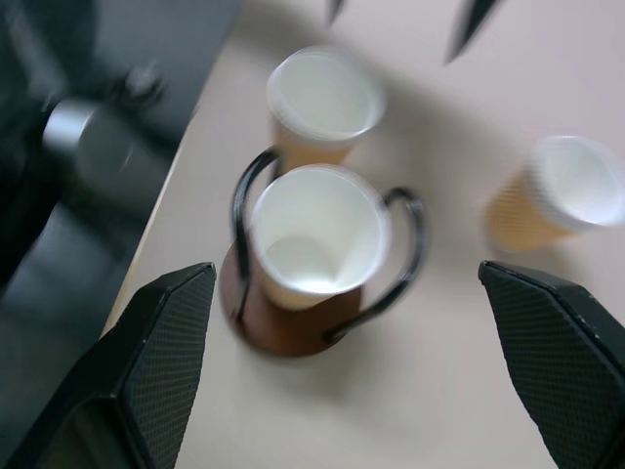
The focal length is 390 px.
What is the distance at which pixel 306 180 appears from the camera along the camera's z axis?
22.3 cm

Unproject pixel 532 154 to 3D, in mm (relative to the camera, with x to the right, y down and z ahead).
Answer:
(229, -81, 388)

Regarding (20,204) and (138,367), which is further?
(20,204)

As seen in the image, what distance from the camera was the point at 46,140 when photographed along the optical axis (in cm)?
40.1

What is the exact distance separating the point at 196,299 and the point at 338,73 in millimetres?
230

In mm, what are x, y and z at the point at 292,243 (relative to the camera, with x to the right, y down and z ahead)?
(-12, 7, 300)

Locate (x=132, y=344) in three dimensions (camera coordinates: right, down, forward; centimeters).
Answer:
(-2.9, 1.8, 6.3)

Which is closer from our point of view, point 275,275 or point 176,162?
point 275,275

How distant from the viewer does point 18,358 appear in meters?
0.350

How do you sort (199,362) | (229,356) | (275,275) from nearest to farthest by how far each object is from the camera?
1. (199,362)
2. (275,275)
3. (229,356)

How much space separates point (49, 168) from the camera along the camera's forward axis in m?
0.393

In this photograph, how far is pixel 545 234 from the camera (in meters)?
0.295

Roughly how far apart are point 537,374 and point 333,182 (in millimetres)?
161

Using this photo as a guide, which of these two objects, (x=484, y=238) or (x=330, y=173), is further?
(x=484, y=238)

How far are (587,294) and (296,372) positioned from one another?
0.223m

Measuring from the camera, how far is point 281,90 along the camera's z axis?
26.3 centimetres

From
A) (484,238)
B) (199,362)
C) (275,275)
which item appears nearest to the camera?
(199,362)

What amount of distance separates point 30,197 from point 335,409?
350 mm

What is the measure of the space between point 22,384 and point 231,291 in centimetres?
24.9

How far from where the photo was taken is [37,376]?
1.202 feet

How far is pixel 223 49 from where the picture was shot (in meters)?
0.360

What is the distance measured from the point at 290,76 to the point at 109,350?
0.243 metres

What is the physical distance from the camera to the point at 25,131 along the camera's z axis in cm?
39.4
